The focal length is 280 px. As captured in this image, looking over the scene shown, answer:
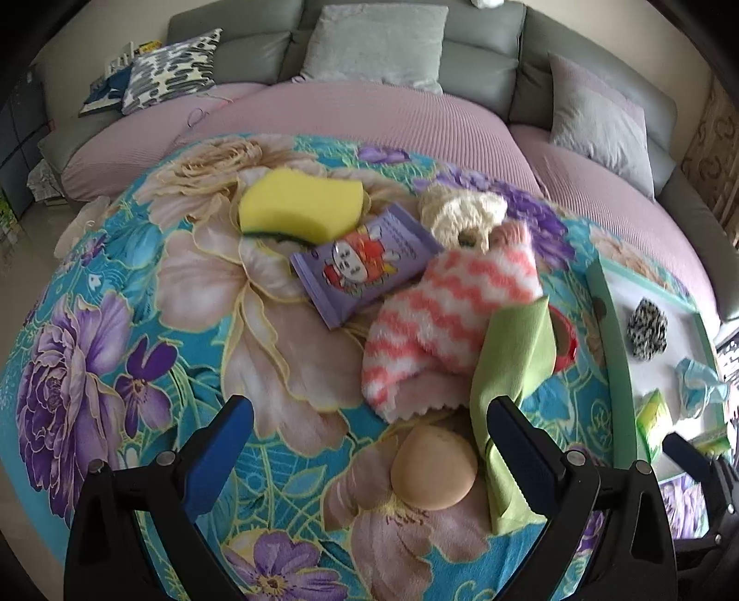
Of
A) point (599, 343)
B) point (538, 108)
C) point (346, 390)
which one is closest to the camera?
point (346, 390)

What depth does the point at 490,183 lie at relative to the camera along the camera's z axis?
0.314 meters

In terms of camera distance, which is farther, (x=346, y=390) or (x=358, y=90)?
(x=358, y=90)

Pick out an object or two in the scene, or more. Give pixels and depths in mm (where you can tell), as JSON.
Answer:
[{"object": "green cloth", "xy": [513, 397]}, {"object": "floral blanket", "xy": [138, 323], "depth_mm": 172}, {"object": "round beige puff", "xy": [432, 467], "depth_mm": 133}]

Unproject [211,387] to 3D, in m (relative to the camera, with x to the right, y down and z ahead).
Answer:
(-0.101, 0.044, 0.158)

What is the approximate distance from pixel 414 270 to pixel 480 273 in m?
0.067

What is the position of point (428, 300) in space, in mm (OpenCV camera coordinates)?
(32, -9, 146)

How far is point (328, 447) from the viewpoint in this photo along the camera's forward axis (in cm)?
15.0

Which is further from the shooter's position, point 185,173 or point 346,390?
point 185,173

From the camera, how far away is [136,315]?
0.175m

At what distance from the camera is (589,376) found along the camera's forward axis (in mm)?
182

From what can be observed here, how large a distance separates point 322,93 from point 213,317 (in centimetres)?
57.4

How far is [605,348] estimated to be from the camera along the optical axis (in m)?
0.193

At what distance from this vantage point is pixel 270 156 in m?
0.299

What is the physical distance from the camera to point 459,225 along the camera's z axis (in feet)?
0.719

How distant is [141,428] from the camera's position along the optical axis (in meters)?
0.133

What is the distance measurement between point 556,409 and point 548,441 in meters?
0.127

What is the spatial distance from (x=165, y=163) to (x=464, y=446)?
491mm
